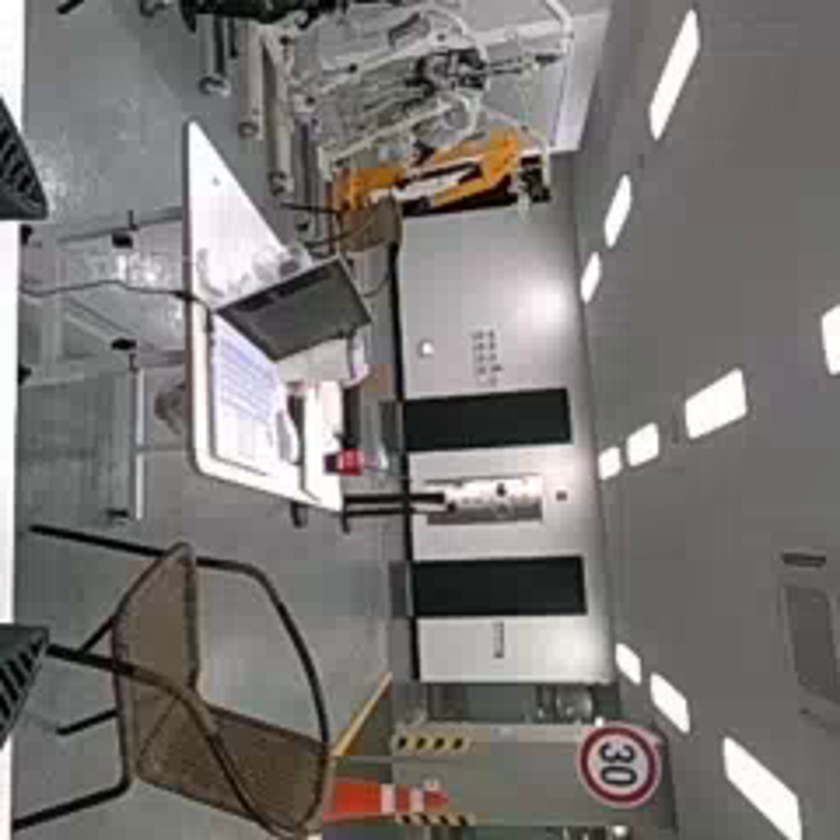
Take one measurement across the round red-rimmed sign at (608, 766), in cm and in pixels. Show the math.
True size ≈ 45.8 cm
Opposite edges: (579, 766), (659, 766)
Size in pixels = 659 - 579 = 80 px
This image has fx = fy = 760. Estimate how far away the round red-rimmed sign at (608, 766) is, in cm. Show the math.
Depth = focal length × true size / size in pixels = 760 × 45.8 / 80 = 435.1 cm
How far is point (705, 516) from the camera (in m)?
5.536
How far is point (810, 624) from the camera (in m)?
3.772
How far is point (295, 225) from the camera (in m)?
5.121
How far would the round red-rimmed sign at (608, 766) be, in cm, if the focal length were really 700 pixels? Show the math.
Depth = focal length × true size / size in pixels = 700 × 45.8 / 80 = 400.7 cm
